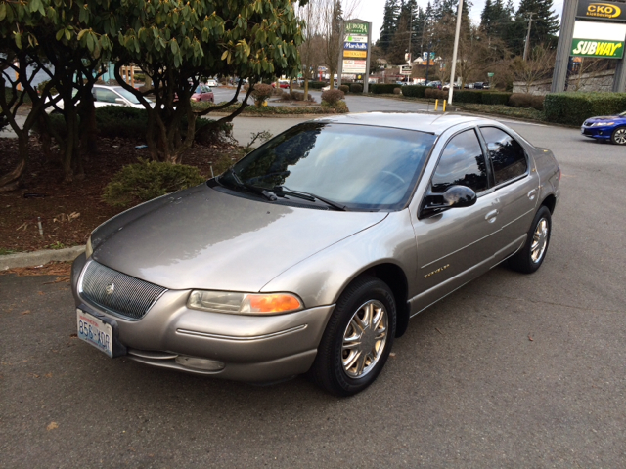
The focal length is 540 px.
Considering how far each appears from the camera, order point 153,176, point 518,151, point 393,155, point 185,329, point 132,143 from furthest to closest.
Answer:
point 132,143 > point 153,176 > point 518,151 > point 393,155 > point 185,329

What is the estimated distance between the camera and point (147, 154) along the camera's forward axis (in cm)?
962

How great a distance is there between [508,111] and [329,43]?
1203 centimetres

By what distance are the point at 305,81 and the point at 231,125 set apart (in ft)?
85.7

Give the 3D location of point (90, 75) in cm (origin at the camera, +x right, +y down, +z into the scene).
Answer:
(-306, -219, 747)

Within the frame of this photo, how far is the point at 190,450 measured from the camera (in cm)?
270

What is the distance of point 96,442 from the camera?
2740 millimetres

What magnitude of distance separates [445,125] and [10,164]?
728 centimetres

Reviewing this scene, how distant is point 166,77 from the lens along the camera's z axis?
780 centimetres

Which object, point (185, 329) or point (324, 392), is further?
point (324, 392)

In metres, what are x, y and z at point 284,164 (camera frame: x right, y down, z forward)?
(-0.22, -0.53, 4.14)

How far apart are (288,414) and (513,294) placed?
8.98 feet

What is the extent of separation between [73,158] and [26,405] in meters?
5.31

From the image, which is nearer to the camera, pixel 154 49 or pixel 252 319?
pixel 252 319

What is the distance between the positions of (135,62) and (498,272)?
571cm

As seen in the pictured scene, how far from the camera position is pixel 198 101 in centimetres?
2800

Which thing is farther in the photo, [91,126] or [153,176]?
[91,126]

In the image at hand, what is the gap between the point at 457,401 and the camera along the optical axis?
3.22 m

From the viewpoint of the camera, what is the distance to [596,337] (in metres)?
4.09

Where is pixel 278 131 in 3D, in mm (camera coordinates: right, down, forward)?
(-1143, -3396, 17875)

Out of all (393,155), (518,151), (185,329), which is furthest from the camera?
(518,151)

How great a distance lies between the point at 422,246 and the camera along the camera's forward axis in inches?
138

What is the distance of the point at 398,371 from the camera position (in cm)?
354
